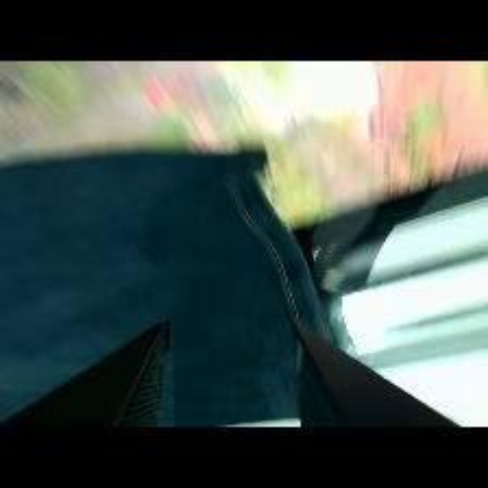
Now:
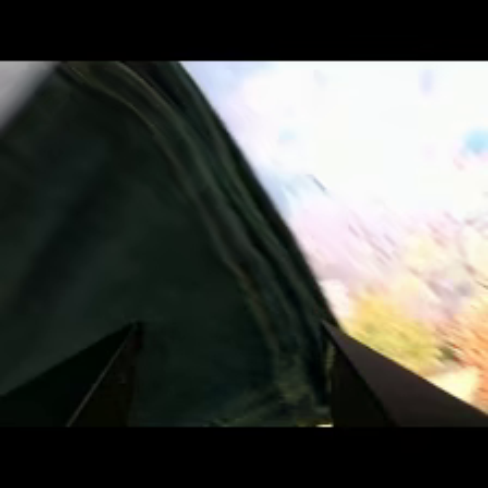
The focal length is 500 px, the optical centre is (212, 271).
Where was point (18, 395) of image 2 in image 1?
on the gripper
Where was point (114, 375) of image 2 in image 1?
on the gripper
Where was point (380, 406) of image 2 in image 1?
on the gripper
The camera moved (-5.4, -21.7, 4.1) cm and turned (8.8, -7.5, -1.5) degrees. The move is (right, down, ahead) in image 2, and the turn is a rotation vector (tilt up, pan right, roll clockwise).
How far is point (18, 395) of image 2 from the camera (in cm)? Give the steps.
In image 1: it moves with the camera, so can't triangulate
Estimated depth ≈ 11.3 cm
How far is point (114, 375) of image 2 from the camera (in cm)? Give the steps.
In image 1: it moves with the camera, so can't triangulate
Estimated depth ≈ 13.7 cm
